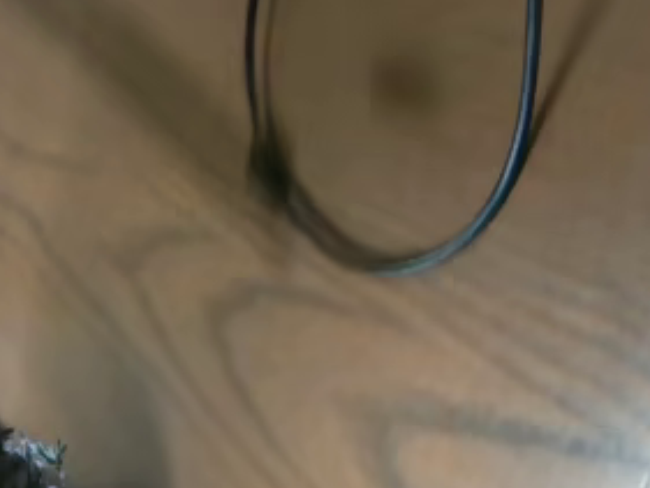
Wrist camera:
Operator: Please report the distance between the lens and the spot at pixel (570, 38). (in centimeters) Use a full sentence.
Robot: Relative to the camera, the spot at pixel (570, 38) sits at a depth of 22 centimeters.
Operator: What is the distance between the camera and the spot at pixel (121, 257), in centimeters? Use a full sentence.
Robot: The spot at pixel (121, 257) lies at roughly 43 centimeters from the camera.
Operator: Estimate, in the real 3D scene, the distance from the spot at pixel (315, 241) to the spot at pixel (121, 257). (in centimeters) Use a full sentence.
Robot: From the spot at pixel (315, 241) to the spot at pixel (121, 257) it is 17 centimeters.
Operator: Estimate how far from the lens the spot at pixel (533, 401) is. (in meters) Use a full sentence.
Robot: The spot at pixel (533, 401) has a depth from the camera of 0.22 meters.
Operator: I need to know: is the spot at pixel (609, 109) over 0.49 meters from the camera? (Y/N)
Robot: N.
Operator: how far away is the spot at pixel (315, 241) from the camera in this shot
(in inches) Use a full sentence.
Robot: The estimated depth of the spot at pixel (315, 241) from the camera is 12 inches.
